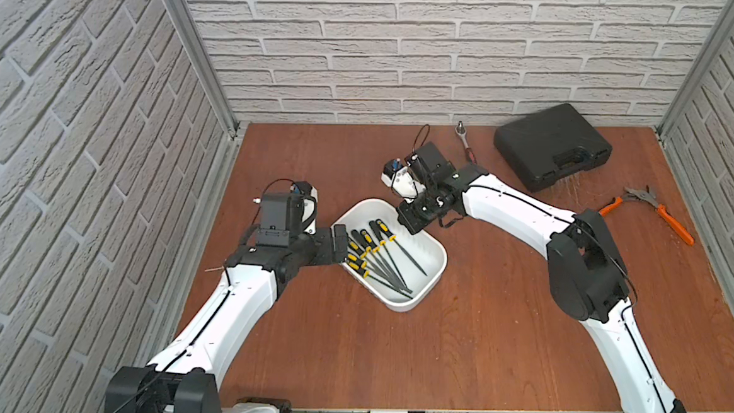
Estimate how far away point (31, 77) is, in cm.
62.5
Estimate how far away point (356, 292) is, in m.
0.927
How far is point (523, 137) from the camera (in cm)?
115.7
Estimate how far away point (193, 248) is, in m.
1.043
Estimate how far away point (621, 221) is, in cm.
104.7
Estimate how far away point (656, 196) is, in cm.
108.7
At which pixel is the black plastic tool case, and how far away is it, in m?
(543, 149), 1.139 m
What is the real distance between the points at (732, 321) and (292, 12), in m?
1.129
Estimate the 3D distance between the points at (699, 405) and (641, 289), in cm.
22.3
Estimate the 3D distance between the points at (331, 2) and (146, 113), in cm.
43.9
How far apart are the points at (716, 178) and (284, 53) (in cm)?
105.8
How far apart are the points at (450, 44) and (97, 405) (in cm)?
98.1
